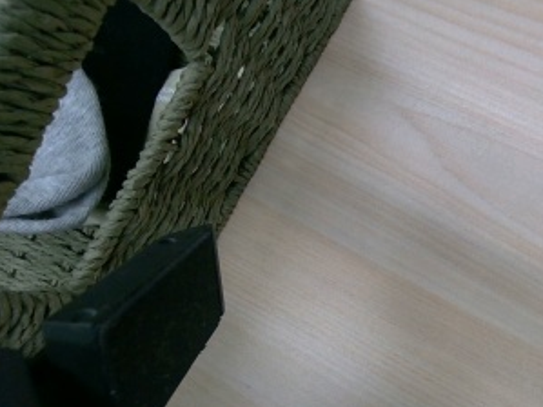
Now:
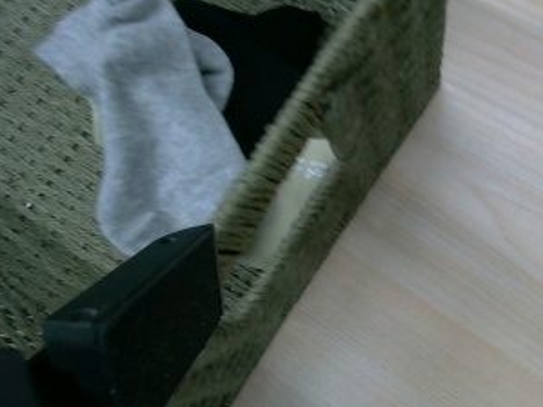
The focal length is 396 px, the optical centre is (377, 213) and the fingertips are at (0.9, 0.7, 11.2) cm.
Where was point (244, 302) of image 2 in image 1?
[82, 262]
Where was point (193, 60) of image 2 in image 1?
out of view
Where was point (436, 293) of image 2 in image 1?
[366, 240]
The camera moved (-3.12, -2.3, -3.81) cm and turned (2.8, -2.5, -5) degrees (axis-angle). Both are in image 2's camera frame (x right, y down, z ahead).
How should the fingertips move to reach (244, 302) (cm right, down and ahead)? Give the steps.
Same point in image 1: (82, 262)
Lens distortion: small
Corrected for the turn = (82, 262) rotated by (-2.8, 2.5, 5) degrees = (103, 255)
Parallax in x = 103 - 244 = -141 px
Pixels from centre = 103 - 377 = -274 px
Depth = (focal length · move right - pixels from centre · move ahead) / parallax = (396 · (-3.12) - (-274) · (-3.81)) / (-141) = (-1235.52 - 1043.94) / (-141) = -2279.46 / (-141) = 16.2 cm
Right of the camera = (x - centre x) · depth / focal length = (244 - 377) · 16.2 / 396 = -5.4 cm
Down from the camera = (y - centre y) · depth / focal length = (302 - 213) · 16.2 / 396 = 3.6 cm
From the fingertips = (right, down, depth) - fingertips = (-5.4, 3.6, 16.2) - (0.9, 0.7, 11.2) = (-6.3, 2.9, 5.0) cm
Is that point where the fingertips would close? no
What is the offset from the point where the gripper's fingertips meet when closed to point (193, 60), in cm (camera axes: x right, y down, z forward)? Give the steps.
Same point in image 1: out of view, so can't triangulate
Estimated depth ≈ 22.0 cm
Right of the camera = (x - centre x) · depth / focal length = (193 - 377) · 22.0 / 396 = -10.2 cm
Down from the camera = (y - centre y) · depth / focal length = (60 - 213) · 22.0 / 396 = -8.5 cm
From the fingertips = (right, down, depth) - fingertips = (-10.2, -8.5, 22.0) - (0.9, 0.7, 11.2) = (-11.1, -9.2, 10.8) cm
Is that point where the fingertips would close? no
